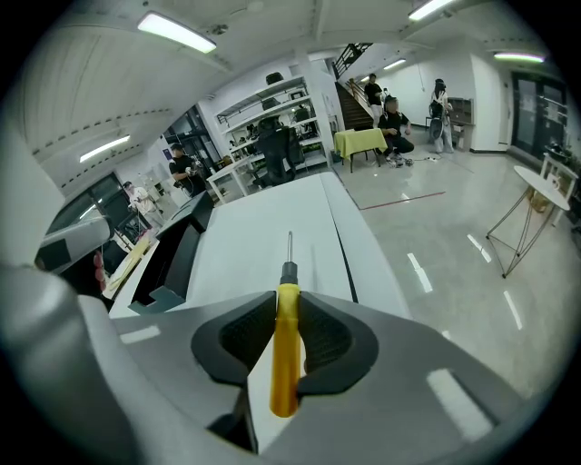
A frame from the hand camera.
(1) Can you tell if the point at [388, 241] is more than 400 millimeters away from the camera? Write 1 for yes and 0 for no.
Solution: 1
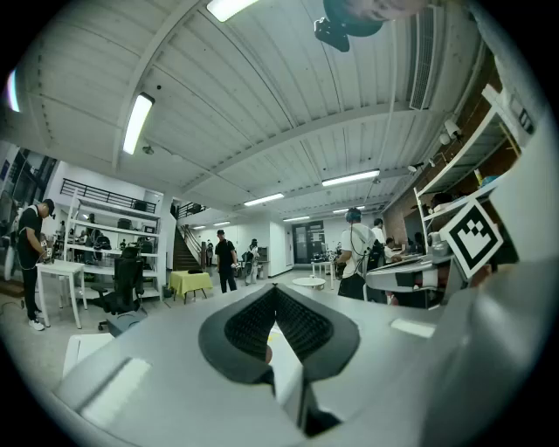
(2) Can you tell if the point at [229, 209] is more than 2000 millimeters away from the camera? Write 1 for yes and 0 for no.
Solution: 1
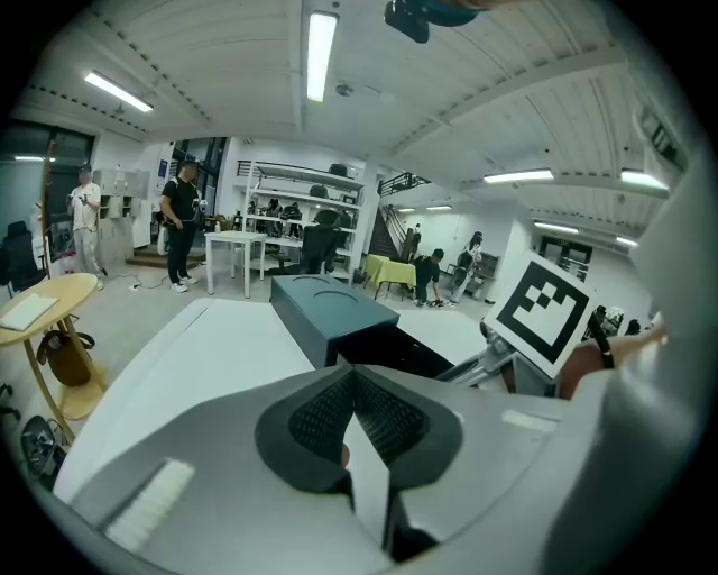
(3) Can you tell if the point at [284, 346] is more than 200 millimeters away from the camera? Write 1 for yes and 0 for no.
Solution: 1
